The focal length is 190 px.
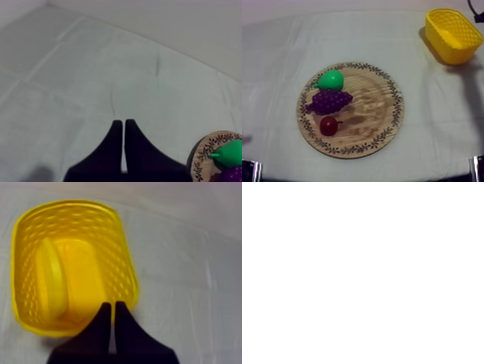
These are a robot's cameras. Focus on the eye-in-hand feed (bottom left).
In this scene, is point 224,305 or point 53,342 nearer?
point 53,342

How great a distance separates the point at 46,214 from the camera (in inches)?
11.10

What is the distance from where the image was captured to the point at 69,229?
34.0 centimetres

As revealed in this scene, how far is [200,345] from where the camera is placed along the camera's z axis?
375mm

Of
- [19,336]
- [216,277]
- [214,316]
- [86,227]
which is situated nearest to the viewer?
[19,336]

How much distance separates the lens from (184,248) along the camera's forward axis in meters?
0.456

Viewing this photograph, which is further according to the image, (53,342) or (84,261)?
(84,261)

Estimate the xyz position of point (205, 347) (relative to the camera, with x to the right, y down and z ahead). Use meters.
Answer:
(0.195, 0.171, 0.377)

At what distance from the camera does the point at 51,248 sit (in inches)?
13.67

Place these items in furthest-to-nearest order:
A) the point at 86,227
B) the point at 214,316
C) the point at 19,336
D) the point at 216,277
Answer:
the point at 216,277 > the point at 214,316 > the point at 86,227 > the point at 19,336

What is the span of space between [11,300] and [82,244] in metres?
0.180

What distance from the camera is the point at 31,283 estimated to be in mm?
295

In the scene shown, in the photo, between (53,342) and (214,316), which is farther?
(214,316)

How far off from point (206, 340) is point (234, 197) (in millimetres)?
359

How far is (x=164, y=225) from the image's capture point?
1.520 ft

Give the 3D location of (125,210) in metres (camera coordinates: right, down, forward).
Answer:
(0.011, -0.153, 0.445)

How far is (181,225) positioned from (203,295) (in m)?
0.195

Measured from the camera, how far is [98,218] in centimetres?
32.3

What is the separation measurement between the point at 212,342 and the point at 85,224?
15.11 inches

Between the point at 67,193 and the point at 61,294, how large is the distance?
24.5cm

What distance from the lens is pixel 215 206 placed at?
42.2cm

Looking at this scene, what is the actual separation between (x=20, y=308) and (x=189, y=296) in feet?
1.140

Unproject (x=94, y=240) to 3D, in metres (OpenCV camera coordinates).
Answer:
(-0.052, -0.064, 0.364)
